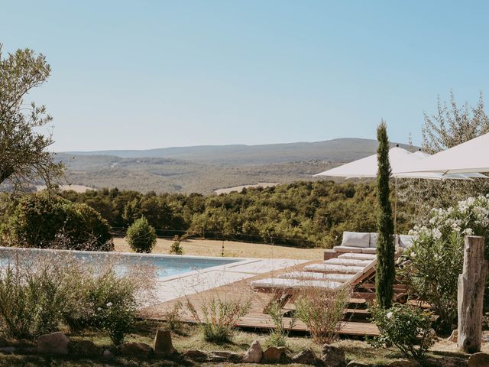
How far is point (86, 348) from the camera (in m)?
5.75
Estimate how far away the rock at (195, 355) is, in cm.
578.9
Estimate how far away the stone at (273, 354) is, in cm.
574.2
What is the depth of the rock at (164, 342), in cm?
582.8
